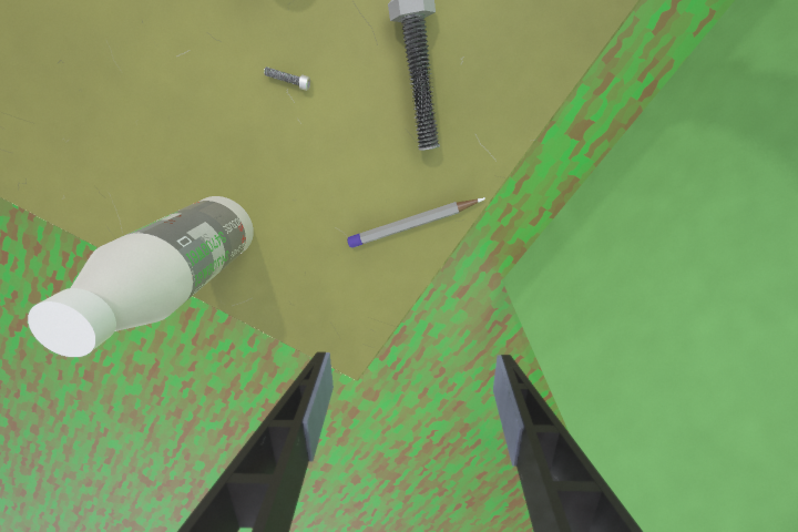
Figure out the distance from the fingertips to the pencil.
Options: 4 cm | 8 cm | 17 cm | 37 cm
Answer:
17 cm
Figure out the distance from the fingertips to the bolt at (418, 63).
Options: 5 cm | 20 cm | 2 cm | 10 cm
Answer:
20 cm
Figure out the distance from the fingertips to the bolt at (288, 78).
Options: 13 cm | 22 cm
Answer:
22 cm
Figure out the distance from the fingertips to the bottle.
Options: 34 cm | 16 cm
Answer:
16 cm
